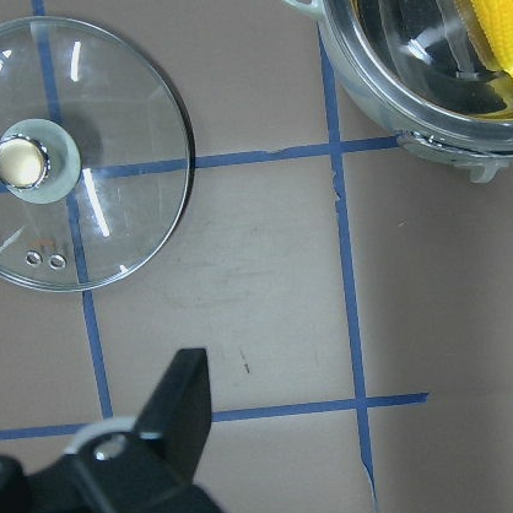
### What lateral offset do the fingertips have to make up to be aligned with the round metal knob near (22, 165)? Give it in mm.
261 mm left to line up with the round metal knob near (22, 165).

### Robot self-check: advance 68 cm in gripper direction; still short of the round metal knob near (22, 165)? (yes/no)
no

